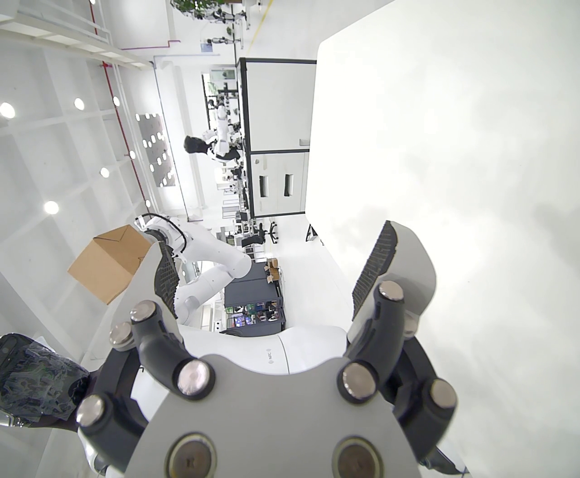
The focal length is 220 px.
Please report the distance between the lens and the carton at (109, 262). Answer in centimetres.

~29.9 centimetres

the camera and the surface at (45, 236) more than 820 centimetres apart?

no

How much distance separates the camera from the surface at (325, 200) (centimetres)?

~70.9 centimetres

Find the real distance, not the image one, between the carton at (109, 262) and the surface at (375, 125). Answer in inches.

~20.3 inches

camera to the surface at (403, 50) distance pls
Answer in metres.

~0.331 metres

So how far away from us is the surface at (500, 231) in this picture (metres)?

~0.227 metres

